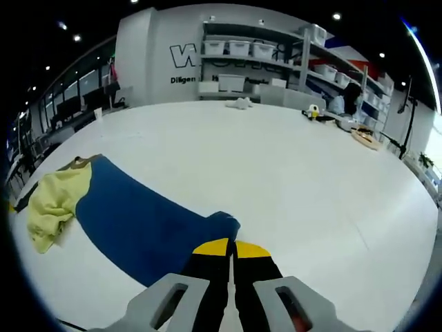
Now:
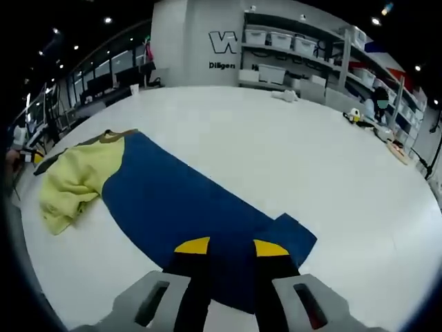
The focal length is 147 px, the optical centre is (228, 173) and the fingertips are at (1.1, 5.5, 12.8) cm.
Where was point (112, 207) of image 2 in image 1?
[85, 225]
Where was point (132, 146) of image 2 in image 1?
[97, 171]
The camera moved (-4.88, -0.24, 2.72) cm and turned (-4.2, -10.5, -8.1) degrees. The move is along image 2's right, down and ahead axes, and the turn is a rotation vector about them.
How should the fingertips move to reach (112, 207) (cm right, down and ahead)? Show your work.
Same point in image 1: (85, 225)
Lens distortion: too large to triangulate
Depth: about 14.6 cm
Right of the camera: about -15.6 cm
Down from the camera: about 4.5 cm
From the fingertips = (right, down, depth) - fingertips = (-15.6, 4.5, 14.6) - (1.1, 5.5, 12.8) = (-16.7, -1.0, 1.8) cm
If I closed now, would that point be between the fingertips? no
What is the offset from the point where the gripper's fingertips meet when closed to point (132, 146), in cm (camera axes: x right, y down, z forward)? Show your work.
Same point in image 1: (97, 171)
Lens distortion: too large to triangulate
Depth: about 24.9 cm
Right of the camera: about -19.8 cm
Down from the camera: about -5.6 cm
From the fingertips = (right, down, depth) - fingertips = (-19.8, -5.6, 24.9) - (1.1, 5.5, 12.8) = (-20.9, -11.1, 12.1) cm
If I closed now, would that point be between the fingertips? no
